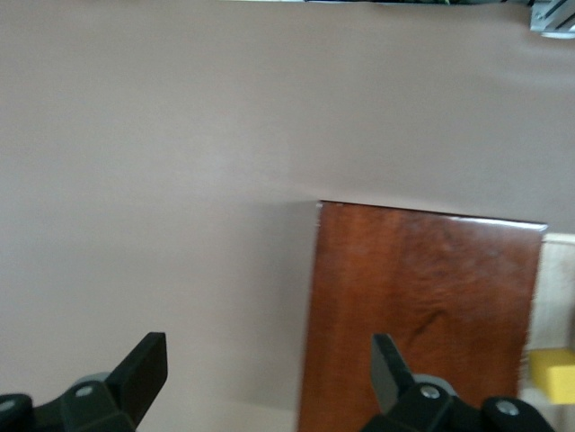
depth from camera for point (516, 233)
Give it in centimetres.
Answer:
about 39.3 centimetres
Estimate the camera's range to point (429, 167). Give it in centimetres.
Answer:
about 60.3 centimetres
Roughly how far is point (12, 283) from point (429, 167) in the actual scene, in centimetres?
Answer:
about 88.3 centimetres
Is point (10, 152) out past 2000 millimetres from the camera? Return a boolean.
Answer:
false
